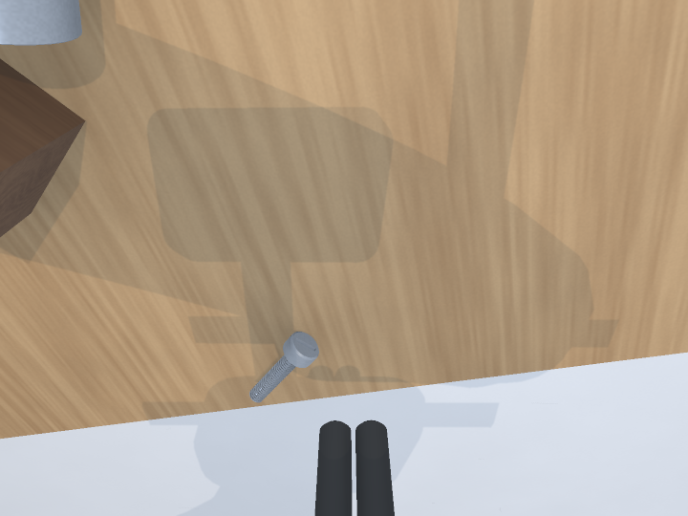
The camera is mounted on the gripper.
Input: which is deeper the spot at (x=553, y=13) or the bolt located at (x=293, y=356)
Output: The bolt located at (x=293, y=356) is the farther one.
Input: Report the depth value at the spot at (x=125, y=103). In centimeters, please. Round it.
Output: About 11 centimeters.
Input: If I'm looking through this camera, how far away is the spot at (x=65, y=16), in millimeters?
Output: Around 87 millimeters.
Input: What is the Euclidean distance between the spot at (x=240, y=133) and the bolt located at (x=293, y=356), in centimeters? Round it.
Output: It comes to 7 centimeters.
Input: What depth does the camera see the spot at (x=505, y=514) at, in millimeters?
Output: 219 millimeters or so.
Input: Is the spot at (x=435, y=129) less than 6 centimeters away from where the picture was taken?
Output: no
